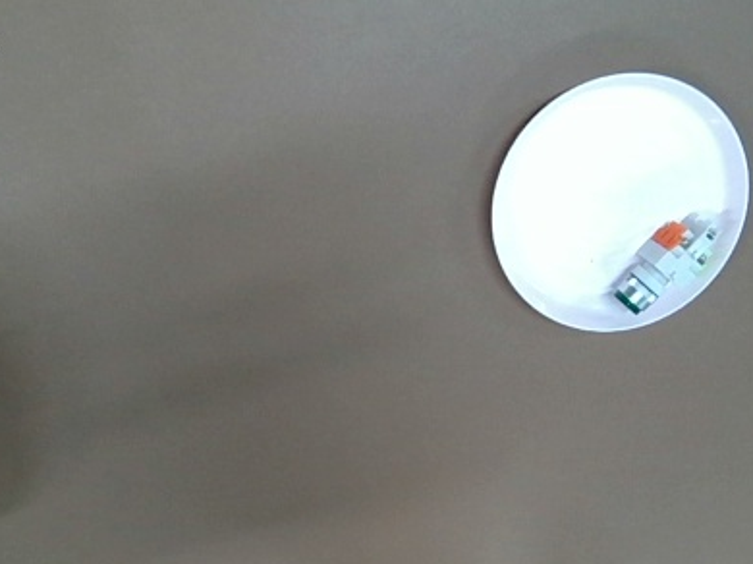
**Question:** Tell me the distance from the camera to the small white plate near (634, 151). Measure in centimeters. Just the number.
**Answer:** 53.2

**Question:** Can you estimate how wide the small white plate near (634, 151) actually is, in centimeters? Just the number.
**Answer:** 18.5

